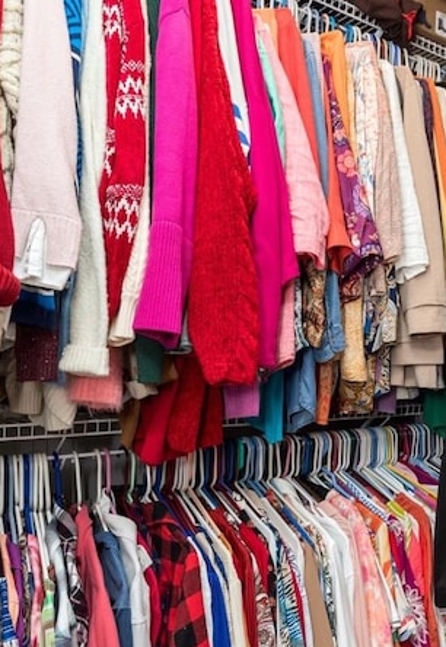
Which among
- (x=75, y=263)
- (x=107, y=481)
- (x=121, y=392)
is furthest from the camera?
(x=107, y=481)

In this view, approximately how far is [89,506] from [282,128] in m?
0.90

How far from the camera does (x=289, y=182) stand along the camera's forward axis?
142cm

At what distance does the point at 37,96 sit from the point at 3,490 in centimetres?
75

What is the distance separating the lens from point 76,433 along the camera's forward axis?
63.6 inches

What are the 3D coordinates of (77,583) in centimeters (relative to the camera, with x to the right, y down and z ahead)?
(-27, 49, 125)

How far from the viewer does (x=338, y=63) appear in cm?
168

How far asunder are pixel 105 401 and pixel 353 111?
937 mm

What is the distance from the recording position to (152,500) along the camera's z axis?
1.57 metres

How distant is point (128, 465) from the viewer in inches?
64.4

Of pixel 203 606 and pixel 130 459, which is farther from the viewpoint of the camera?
pixel 130 459

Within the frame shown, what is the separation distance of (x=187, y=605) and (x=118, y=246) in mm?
678

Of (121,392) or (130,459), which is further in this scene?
(130,459)

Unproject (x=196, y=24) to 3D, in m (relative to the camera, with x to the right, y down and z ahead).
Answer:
(-0.05, -0.56, 1.40)

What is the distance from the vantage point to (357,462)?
1944 mm

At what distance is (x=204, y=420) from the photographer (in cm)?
144

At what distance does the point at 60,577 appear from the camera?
122 cm

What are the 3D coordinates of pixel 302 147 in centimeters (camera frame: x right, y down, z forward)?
(16, -35, 145)

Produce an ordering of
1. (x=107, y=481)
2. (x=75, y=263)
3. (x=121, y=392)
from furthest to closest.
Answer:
1. (x=107, y=481)
2. (x=121, y=392)
3. (x=75, y=263)

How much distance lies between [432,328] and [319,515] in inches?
20.2

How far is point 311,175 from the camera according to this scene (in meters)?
1.43

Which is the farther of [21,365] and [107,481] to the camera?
[107,481]

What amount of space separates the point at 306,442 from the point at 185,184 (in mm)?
884
